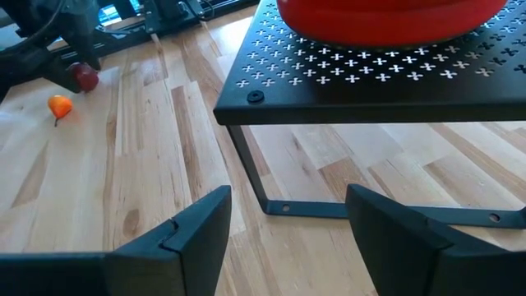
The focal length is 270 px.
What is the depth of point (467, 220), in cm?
21.4
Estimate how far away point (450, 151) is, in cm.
26.2
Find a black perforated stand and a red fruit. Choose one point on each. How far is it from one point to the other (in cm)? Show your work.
Black perforated stand: at (300, 82), depth ≈ 15.4 cm
Red fruit: at (83, 72), depth ≈ 44.6 cm
Difference in the image plane ≈ 34.4 cm
Depth difference = 44.6 - 15.4 = 29.2 cm
Straight-line distance = √(difference in the image plane² + depth difference²) = √(34.4² + 29.2²) = 45.1 cm
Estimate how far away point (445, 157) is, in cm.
25.9
